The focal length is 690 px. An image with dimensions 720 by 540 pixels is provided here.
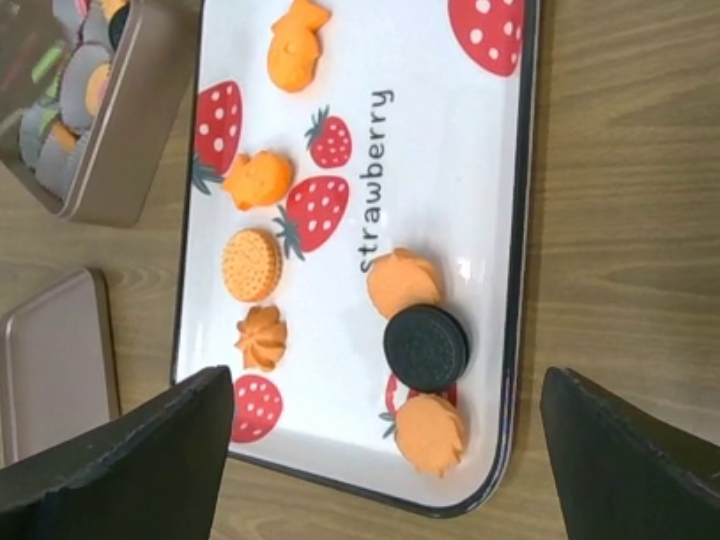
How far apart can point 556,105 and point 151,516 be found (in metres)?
0.294

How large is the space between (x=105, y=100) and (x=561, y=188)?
1.101 ft

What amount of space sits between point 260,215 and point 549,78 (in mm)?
211

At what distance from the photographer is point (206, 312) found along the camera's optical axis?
49.1 cm

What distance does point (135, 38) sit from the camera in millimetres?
489

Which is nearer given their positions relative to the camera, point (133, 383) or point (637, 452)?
point (637, 452)

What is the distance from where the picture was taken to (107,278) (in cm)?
58.9

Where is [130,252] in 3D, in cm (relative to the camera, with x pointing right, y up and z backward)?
(-18.6, 1.4, -56.9)

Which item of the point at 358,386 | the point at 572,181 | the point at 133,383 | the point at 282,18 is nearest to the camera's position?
the point at 572,181

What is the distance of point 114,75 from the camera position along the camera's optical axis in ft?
1.624

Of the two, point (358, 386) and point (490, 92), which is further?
point (358, 386)

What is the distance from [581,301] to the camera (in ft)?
1.061

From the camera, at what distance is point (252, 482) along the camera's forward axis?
1.501 ft

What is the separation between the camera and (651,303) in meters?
0.302

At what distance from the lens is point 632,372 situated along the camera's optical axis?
1.003 feet

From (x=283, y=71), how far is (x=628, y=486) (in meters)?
0.389

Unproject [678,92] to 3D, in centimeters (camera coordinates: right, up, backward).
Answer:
(14.2, 7.9, -30.1)

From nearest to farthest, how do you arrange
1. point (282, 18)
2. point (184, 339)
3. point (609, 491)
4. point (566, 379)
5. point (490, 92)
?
point (609, 491) → point (566, 379) → point (490, 92) → point (282, 18) → point (184, 339)

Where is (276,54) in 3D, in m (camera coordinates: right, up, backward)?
(-0.053, 0.138, -0.444)

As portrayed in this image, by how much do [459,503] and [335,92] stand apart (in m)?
0.251

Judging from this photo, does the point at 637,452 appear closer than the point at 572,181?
Yes

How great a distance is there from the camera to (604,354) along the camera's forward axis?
1.030 ft

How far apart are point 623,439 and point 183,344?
0.426 meters
